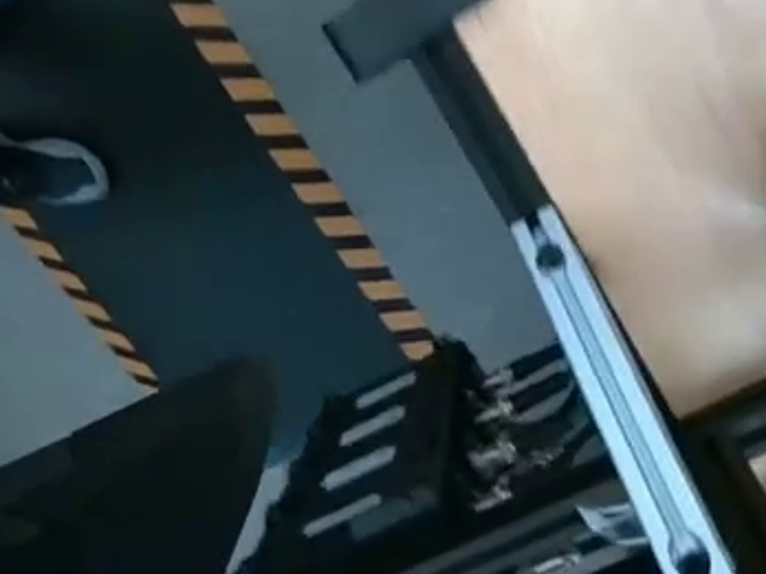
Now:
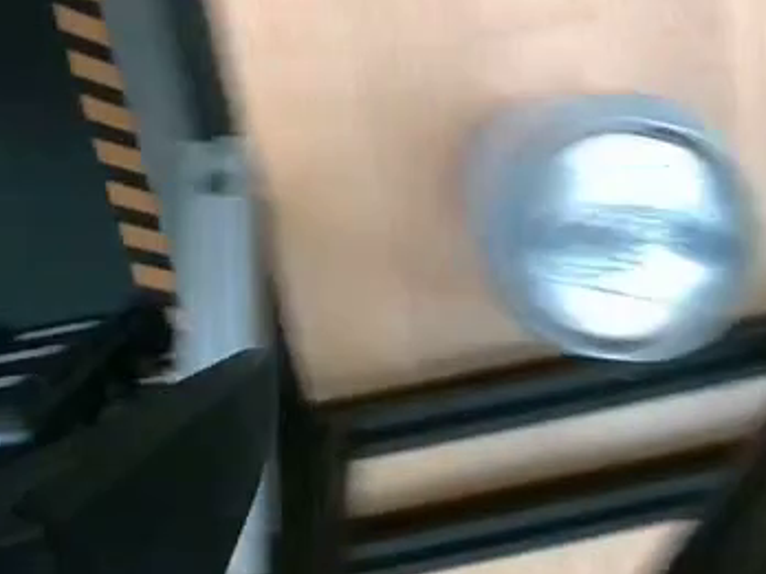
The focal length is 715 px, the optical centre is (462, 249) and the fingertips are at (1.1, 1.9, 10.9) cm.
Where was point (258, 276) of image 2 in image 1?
[618, 331]
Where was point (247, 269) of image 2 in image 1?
[612, 329]
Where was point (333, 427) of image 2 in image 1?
[717, 438]
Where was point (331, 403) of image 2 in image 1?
[696, 417]
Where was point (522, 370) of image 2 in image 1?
out of view
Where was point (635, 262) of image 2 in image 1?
out of view
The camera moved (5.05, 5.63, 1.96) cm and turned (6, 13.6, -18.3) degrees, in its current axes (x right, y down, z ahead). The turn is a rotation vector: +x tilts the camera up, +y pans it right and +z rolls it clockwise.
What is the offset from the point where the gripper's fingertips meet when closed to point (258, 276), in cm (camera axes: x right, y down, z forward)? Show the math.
In image 1: (618, 331)
Lens distortion: small
Corrected for the turn = (618, 331) rotated by (-6, -13.6, 18.3) degrees = (404, 423)
Parallax in y = 423 − 276 = 147 px
Pixels from centre = 423 − 249 = 174 px
Depth = (focal length × move down − pixels from centre × move ahead) / parallax = (715 × 5.63 − 174 × 1.96) / 147 = (4025.45 − 341.04) / 147 = 3684.41 / 147 = 25.1 cm
Right of the camera = (x − centre x) × depth / focal length = (258 − 462) × 25.1 / 715 = -7.2 cm
Down from the camera = (y − centre y) × depth / focal length = (276 − 249) × 25.1 / 715 = 0.9 cm
Offset = (right, down, depth) − fingertips = (-7.2, 0.9, 25.1) − (1.1, 1.9, 10.9) = (-8.3, -1.0, 14.2) cm
Is that point where the fingertips would close? no
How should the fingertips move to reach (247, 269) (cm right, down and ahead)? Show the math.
In image 1: (612, 329)
Lens distortion: small
Corrected for the turn = (612, 329) rotated by (-6, -13.6, 18.3) degrees = (399, 420)
Parallax in x = 399 − 247 = 152 px
Pixels from centre = 399 − 462 = -63 px
Depth = (focal length × move right − pixels from centre × move ahead) / parallax = (715 × 5.05 − (-63) × 1.96) / 152 = (3610.75 − (-123.48)) / 152 = 3734.23 / 152 = 24.6 cm
Right of the camera = (x − centre x) × depth / focal length = (247 − 462) × 24.6 / 715 = -7.4 cm
Down from the camera = (y − centre y) × depth / focal length = (269 − 249) × 24.6 / 715 = 0.7 cm
Offset = (right, down, depth) − fingertips = (-7.4, 0.7, 24.6) − (1.1, 1.9, 10.9) = (-8.5, -1.2, 13.7) cm
Is that point where the fingertips would close? no
